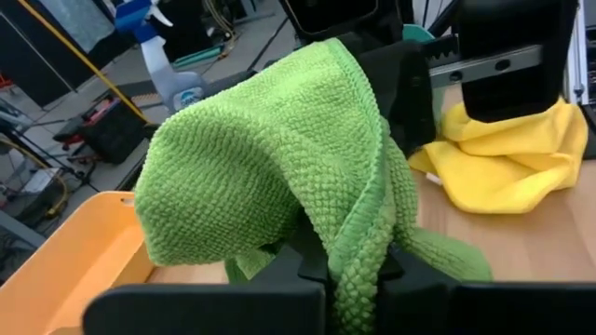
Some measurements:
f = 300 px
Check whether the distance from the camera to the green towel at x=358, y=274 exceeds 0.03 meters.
yes
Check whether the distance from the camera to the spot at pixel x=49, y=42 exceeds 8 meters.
no
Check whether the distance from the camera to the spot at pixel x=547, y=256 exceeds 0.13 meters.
yes
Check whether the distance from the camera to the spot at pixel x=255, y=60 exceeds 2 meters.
yes
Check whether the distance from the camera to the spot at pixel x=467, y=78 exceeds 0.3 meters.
no
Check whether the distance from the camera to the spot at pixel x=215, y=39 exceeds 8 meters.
no
